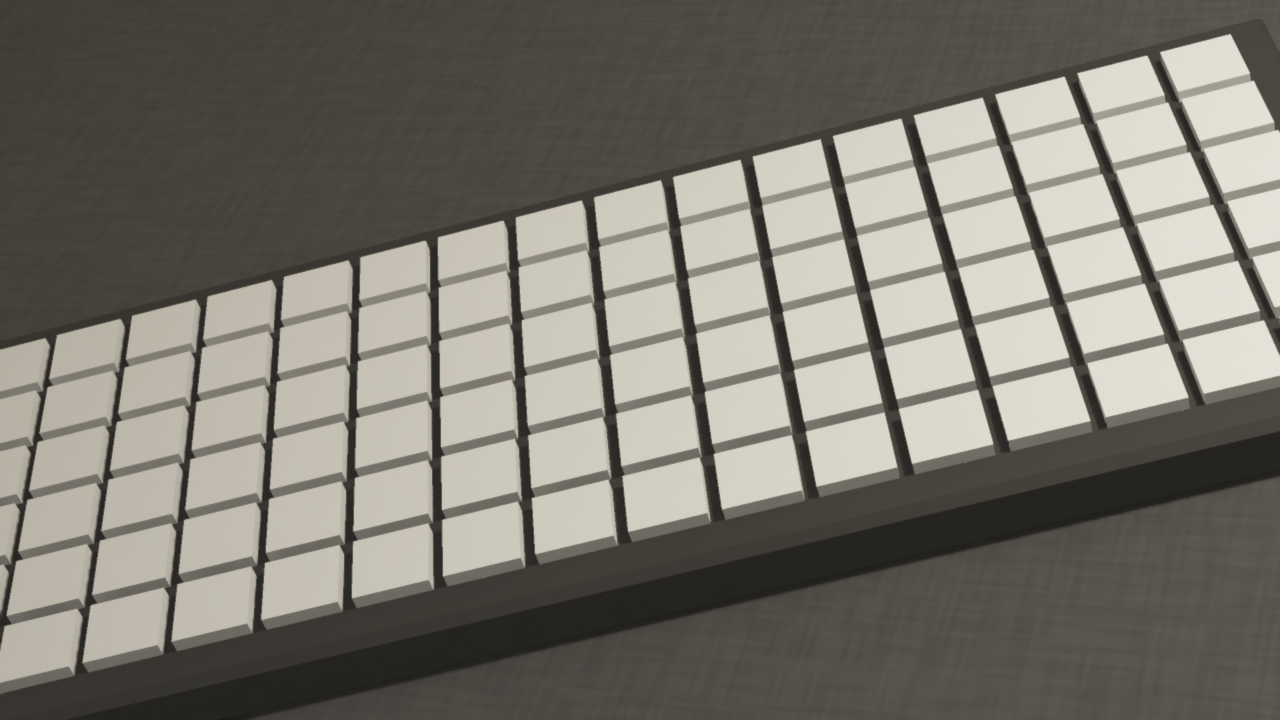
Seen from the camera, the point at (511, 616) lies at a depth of 45.9 centimetres.
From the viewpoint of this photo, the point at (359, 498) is 48.7 centimetres away.
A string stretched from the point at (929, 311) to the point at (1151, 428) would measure 5.8 centimetres.
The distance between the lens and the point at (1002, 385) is 46.3 centimetres.
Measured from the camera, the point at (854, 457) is 45.9 centimetres away.
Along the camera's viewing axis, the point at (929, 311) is 48.5 centimetres out.
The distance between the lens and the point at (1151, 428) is 44.8 centimetres.
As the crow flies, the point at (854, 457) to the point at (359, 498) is 10.5 centimetres.
